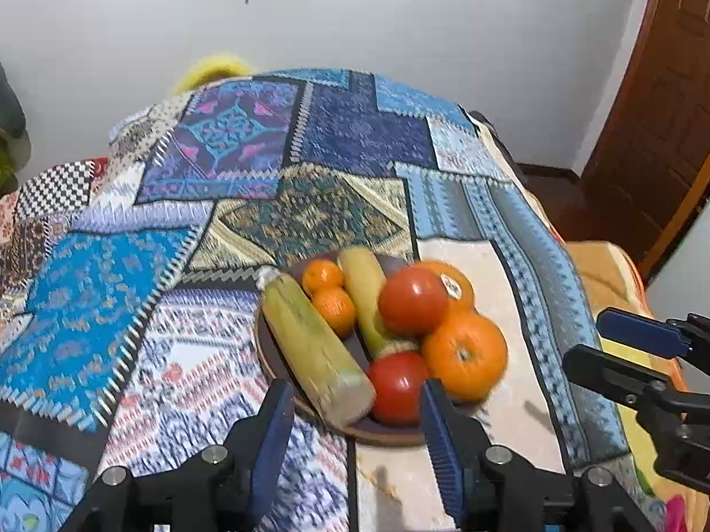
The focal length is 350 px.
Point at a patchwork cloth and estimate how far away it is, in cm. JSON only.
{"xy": [111, 346], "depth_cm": 23.1}
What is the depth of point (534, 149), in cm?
173.9
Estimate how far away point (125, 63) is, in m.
0.838
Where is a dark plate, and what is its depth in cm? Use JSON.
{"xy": [368, 431], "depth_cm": 20.0}
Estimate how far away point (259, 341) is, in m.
0.233
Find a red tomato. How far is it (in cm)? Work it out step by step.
Location: (397, 377)
Edge pixels: (395, 353), (404, 425)
Span in the image = √((404 - 395)² + (425 - 353)²) = 73 px
True span ≈ 4.5 cm
Distance = focal length × true span / span in the image = 350 × 4.5 / 73 = 21.6 cm
